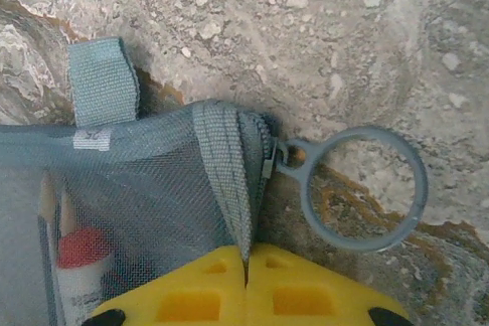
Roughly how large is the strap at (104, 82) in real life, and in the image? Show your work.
True size ≈ 2.3 cm
Edges: (99, 39), (109, 124)
Size in pixels = √((109 - 99)² + (124 - 39)²) = 86 px
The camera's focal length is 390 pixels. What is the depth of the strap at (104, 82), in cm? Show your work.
Distance from the camera = focal length × true size / size in pixels = 390 × 2.3 / 86 = 10.4 cm
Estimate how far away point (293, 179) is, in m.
0.088
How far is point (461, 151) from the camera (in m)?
0.070
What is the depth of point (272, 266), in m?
0.081
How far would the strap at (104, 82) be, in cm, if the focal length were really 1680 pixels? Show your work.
Distance from the camera = focal length × true size / size in pixels = 1680 × 2.3 / 86 = 44.9 cm
